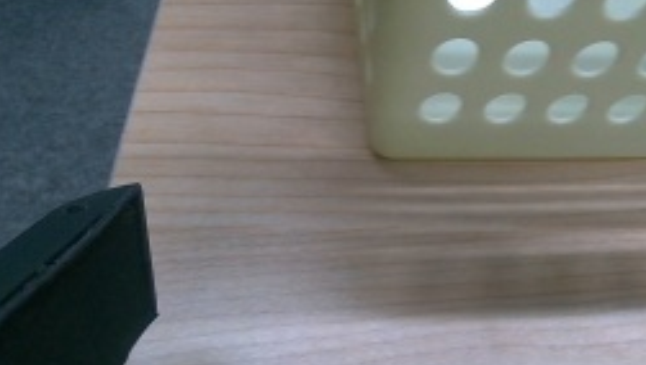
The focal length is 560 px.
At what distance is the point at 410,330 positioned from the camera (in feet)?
0.38

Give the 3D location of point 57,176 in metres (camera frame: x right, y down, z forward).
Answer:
(-0.421, -0.011, 0.932)

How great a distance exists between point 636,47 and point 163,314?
0.11 meters

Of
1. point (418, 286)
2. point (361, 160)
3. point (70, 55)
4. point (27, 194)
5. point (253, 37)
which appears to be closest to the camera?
point (418, 286)

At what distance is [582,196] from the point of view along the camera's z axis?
137 millimetres

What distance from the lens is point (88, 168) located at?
94.2cm

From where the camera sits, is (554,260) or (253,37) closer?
(554,260)

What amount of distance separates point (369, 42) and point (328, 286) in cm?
5.7

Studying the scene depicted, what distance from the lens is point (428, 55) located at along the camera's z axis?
11.0cm

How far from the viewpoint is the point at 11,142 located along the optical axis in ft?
3.19

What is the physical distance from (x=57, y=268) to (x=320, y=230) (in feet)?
0.23

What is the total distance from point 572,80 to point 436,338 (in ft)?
0.20

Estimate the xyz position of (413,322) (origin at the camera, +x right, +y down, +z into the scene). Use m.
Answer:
(0.019, 0.030, 0.118)

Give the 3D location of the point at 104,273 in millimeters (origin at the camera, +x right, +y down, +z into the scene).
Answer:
(-29, 12, 78)

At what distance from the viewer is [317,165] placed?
0.466ft

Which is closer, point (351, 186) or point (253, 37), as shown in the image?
point (351, 186)

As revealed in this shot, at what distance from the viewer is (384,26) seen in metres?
0.11

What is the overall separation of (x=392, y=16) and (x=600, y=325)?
0.260 ft

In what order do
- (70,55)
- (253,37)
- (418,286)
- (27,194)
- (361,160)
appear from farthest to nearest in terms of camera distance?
(70,55) → (27,194) → (253,37) → (361,160) → (418,286)

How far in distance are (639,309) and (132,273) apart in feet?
0.34

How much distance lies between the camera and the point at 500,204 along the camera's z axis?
5.32 inches

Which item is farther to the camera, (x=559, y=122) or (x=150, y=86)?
(x=150, y=86)

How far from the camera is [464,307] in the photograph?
0.12 m
